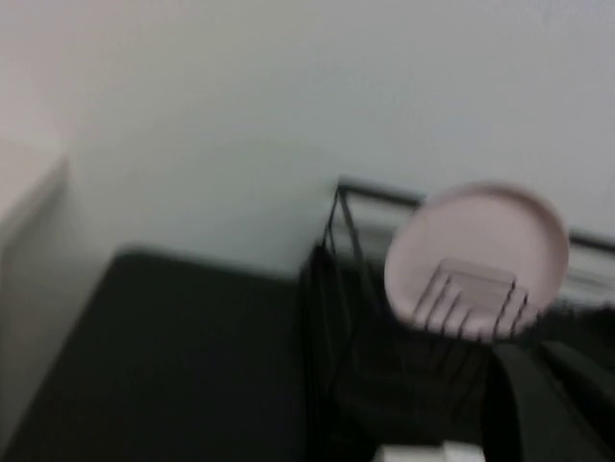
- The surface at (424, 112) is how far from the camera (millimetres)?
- about 639 millimetres
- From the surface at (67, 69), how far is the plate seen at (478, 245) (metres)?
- about 0.477 metres
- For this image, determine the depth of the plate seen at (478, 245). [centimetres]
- about 63.5 centimetres
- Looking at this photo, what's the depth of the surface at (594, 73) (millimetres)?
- about 614 millimetres
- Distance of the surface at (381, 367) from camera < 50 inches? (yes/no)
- yes
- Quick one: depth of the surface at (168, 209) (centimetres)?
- about 70.4 centimetres
